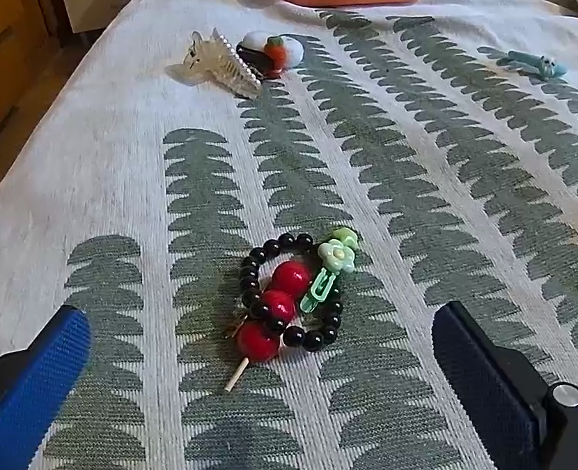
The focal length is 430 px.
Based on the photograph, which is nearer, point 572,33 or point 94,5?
point 572,33

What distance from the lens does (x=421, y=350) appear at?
190 millimetres

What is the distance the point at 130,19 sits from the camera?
509 mm

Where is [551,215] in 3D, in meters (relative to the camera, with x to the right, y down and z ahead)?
(0.160, -0.007, 0.228)

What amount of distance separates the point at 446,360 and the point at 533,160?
0.212m

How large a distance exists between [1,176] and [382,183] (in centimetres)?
108.8

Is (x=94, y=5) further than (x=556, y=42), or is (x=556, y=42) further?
(x=94, y=5)

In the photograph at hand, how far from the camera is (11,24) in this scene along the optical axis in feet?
2.911

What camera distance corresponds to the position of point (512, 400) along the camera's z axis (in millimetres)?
72

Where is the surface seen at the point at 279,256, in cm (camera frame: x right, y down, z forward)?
(-0.5, 1.2, 23.3)

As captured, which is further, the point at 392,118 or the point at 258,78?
the point at 258,78

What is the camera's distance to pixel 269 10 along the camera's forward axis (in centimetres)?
47.1

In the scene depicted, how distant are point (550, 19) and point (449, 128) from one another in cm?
31.6

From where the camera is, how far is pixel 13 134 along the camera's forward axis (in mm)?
1083

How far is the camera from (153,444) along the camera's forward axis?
0.511ft

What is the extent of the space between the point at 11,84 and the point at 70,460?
1.221 metres

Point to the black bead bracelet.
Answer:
(330, 321)

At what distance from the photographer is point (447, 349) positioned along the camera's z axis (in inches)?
4.06
